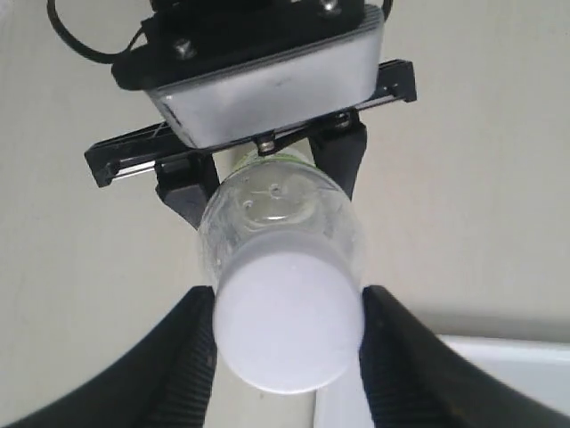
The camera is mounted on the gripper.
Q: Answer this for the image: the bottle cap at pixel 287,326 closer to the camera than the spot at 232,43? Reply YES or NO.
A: YES.
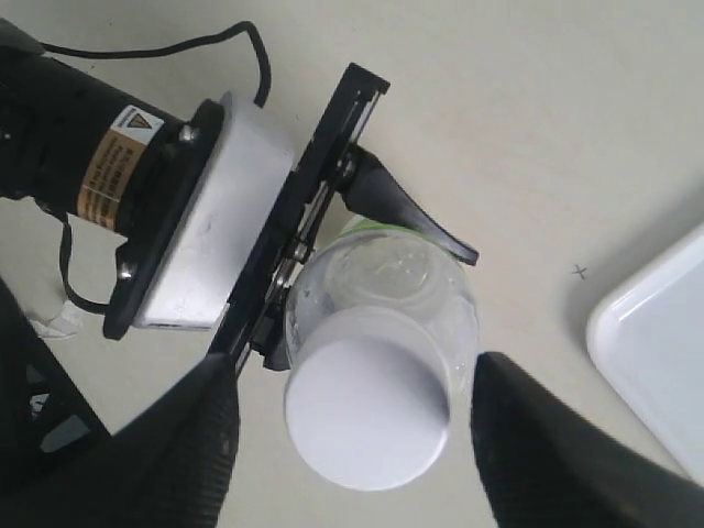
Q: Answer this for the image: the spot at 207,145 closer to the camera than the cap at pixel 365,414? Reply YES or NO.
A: NO.
